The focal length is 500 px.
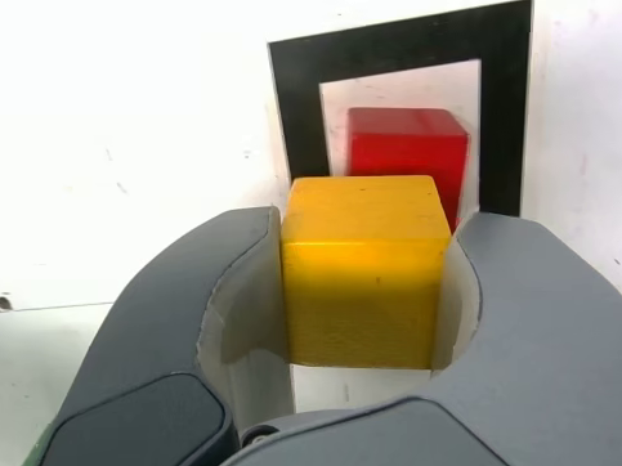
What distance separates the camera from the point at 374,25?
19.4 cm

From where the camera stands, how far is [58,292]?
0.252 m

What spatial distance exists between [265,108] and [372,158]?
63 millimetres

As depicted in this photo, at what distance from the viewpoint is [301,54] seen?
0.199 m

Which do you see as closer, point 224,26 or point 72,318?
point 224,26

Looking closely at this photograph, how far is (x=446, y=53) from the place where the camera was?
19.8 cm

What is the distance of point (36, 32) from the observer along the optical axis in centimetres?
19.8

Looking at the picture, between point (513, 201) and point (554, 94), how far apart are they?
4.5 cm

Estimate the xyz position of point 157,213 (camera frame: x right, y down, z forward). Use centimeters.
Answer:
(-7.1, -0.9, 23.1)

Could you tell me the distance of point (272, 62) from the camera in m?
0.201

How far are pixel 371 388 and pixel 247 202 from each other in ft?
0.405

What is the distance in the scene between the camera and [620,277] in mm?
238

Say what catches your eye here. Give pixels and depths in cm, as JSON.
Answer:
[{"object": "yellow cube", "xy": [365, 267], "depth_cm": 11.9}, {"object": "red cube", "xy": [407, 157], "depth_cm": 16.5}]

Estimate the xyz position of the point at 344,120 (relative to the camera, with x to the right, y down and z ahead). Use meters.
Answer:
(0.013, -0.046, 0.210)

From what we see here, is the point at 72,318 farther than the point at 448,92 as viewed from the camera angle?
Yes

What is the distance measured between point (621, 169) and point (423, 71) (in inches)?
3.67

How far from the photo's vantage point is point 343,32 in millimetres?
196

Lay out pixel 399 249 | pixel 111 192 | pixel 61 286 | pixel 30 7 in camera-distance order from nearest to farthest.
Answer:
pixel 399 249 → pixel 30 7 → pixel 111 192 → pixel 61 286
